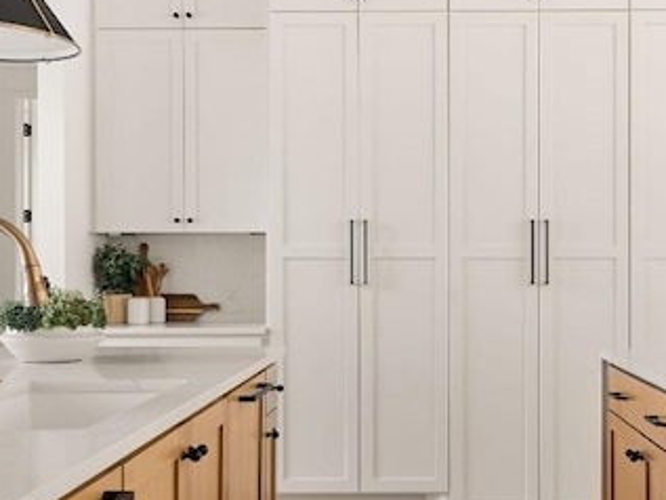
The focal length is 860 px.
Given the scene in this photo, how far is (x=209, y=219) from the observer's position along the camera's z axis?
449cm

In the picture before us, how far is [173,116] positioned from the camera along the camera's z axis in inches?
177

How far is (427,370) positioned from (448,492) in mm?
584

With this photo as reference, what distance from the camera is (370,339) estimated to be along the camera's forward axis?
4.04m

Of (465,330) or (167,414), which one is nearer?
(167,414)

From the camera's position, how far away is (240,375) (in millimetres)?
2278

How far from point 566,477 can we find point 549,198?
4.34 ft

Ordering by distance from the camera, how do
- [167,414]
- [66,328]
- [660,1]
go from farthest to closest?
[660,1]
[66,328]
[167,414]

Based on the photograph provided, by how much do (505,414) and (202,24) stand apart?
2460 millimetres

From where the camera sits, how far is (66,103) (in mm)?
4253

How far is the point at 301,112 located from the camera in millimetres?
4103

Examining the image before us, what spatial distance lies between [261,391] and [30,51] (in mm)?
1118

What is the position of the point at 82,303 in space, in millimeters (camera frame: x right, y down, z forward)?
(-683, 150, 2438)

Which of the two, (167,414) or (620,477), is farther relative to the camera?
(620,477)

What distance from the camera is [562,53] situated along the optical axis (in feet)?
13.0

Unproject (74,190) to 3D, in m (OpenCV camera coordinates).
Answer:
(-1.25, -0.29, 4.35)

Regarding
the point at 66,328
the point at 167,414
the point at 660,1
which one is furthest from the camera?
the point at 660,1

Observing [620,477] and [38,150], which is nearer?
[620,477]

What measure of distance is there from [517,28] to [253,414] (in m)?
2.41

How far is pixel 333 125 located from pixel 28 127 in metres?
2.88

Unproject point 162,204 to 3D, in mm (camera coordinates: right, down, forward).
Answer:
(-859, -227, 4500)

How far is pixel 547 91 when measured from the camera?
157 inches

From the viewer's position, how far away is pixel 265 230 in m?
4.40
